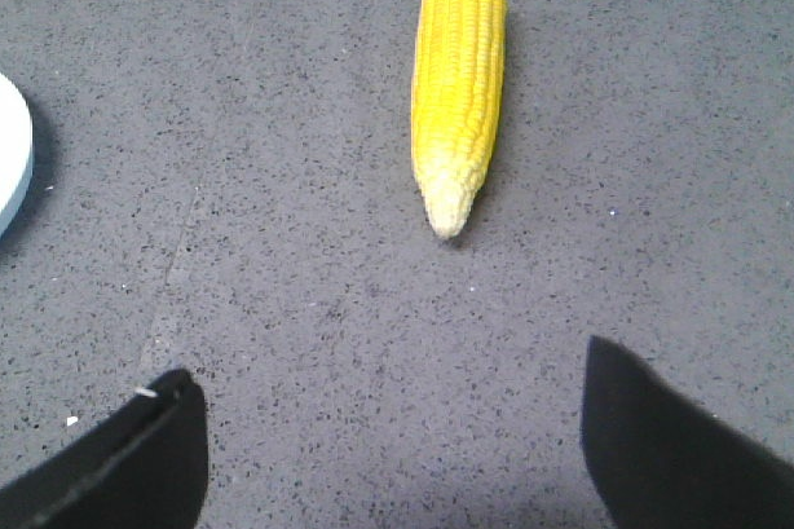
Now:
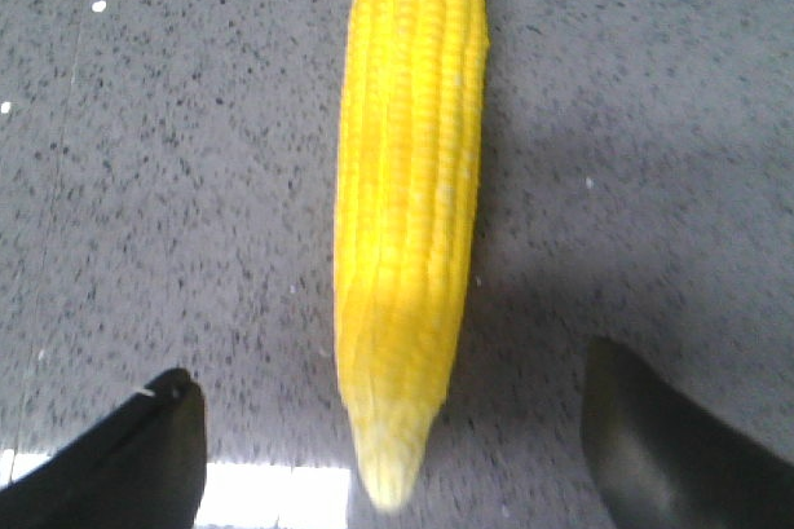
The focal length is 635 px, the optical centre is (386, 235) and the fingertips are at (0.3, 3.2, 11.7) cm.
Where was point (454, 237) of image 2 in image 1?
[489, 79]
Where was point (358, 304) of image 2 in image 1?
[429, 109]
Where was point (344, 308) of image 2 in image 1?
[420, 116]
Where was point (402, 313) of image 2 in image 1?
[458, 108]
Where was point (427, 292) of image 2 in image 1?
[473, 100]
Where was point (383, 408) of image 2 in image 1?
[445, 161]
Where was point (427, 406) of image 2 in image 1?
[474, 165]
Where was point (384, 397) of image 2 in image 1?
[446, 154]
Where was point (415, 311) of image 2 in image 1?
[466, 107]
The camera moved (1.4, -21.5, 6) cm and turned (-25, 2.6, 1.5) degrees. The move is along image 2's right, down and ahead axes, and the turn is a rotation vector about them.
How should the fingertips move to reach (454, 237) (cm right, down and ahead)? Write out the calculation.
Match in image 1: (489, 79)
Lens distortion: small
Corrected for the turn = (489, 79) rotated by (25, -2.6, -1.5) degrees = (471, -276)
Disparity in y = -276 - 237 = -513 px
Pixels from centre = -276 - 235 = -511 px
Depth = (focal length * move down - pixels from centre * move ahead) / disparity = (635 * (-21.5) - (-511) * 6) / (-513) = (-13652.5 - (-3066)) / (-513) = -10586.5 / (-513) = 20.6 cm
Right of the camera = (x - centre x) * depth / focal length = (454 - 386) * 20.6 / 635 = 2.2 cm
Down from the camera = (y - centre y) * depth / focal length = (237 - 235) * 20.6 / 635 = 0.1 cm
Offset = (right, down, depth) - fingertips = (2.2, 0.1, 20.6) - (0.3, 3.2, 11.7) = (1.9, -3.1, 8.9) cm
If I closed now, would that point be between the fingertips? no
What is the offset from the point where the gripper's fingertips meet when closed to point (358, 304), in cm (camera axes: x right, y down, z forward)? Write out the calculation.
Match in image 1: (429, 109)
Lens distortion: small
Corrected for the turn = (429, 109) rotated by (25, -2.6, -1.5) degrees = (398, -230)
Disparity in y = -230 - 304 = -534 px
Pixels from centre = -230 - 235 = -465 px
Depth = (focal length * move down - pixels from centre * move ahead) / disparity = (635 * (-21.5) - (-465) * 6) / (-534) = (-13652.5 - (-2790)) / (-534) = -10862.5 / (-534) = 20.3 cm
Right of the camera = (x - centre x) * depth / focal length = (358 - 386) * 20.3 / 635 = -0.9 cm
Down from the camera = (y - centre y) * depth / focal length = (304 - 235) * 20.3 / 635 = 2.2 cm
Offset = (right, down, depth) - fingertips = (-0.9, 2.2, 20.3) - (0.3, 3.2, 11.7) = (-1.2, -1.0, 8.6) cm
If I closed now, would that point be between the fingertips? no
